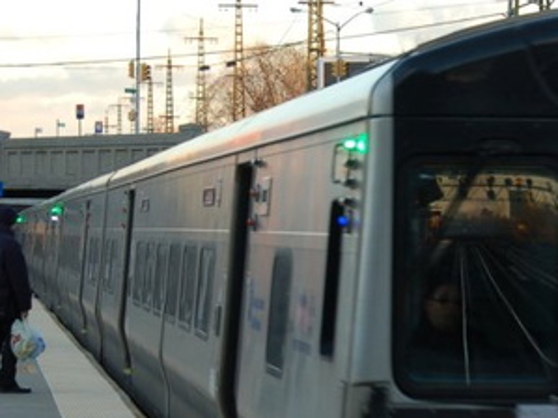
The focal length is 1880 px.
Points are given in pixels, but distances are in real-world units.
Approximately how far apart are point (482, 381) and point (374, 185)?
0.77 meters

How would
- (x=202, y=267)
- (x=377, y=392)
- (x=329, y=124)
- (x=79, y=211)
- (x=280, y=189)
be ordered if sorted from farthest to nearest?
(x=79, y=211) → (x=202, y=267) → (x=280, y=189) → (x=329, y=124) → (x=377, y=392)

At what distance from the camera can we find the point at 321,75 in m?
16.6

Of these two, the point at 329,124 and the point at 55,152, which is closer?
the point at 329,124

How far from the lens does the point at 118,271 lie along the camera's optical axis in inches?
798

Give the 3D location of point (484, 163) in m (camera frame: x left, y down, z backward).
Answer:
(-0.71, -0.16, -6.52)

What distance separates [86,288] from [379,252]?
18646 millimetres

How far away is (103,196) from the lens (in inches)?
934

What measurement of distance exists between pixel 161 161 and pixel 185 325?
3.89 metres

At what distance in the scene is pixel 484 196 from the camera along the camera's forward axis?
654 centimetres

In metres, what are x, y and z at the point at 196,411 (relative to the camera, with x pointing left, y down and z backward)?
(0.56, 1.37, -12.80)

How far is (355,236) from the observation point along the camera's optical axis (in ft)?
22.1

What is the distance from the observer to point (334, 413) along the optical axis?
685cm

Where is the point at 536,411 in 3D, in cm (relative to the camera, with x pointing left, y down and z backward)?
(-87, 68, -632)

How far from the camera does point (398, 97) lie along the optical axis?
653cm

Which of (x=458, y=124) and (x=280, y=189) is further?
(x=280, y=189)

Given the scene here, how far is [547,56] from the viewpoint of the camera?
6.54 metres

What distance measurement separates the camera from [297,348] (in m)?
7.88

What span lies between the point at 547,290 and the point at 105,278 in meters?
15.8

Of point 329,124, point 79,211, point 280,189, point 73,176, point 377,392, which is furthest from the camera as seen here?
point 73,176

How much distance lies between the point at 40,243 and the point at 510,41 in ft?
120

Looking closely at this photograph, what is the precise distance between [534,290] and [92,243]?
18.6 m
